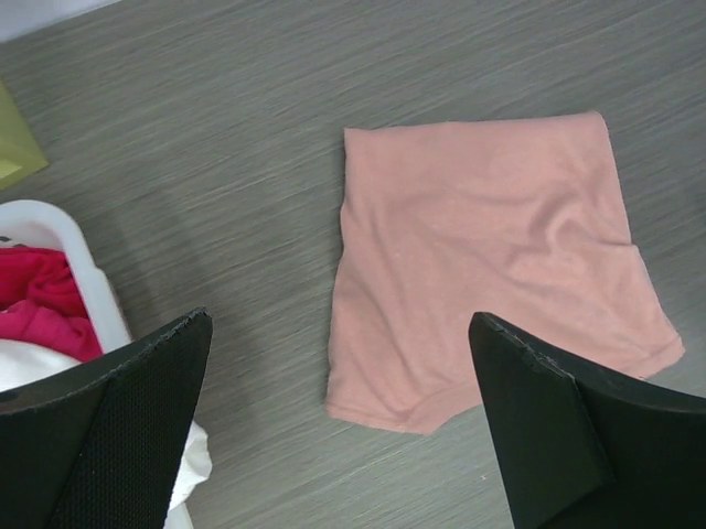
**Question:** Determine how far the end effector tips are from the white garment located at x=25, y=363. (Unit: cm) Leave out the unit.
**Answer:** 21.2

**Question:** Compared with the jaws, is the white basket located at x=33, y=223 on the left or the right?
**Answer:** left

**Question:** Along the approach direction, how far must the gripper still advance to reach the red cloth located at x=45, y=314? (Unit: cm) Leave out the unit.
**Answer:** 7.4

